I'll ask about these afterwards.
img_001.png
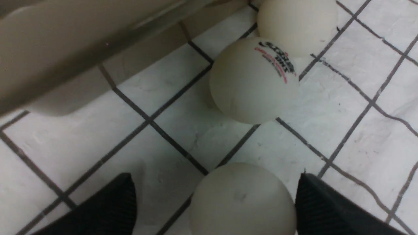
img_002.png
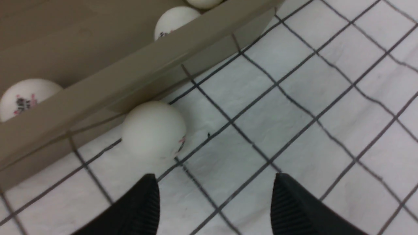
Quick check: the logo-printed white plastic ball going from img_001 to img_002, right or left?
Left.
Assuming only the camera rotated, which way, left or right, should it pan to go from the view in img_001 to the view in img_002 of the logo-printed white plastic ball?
Right.
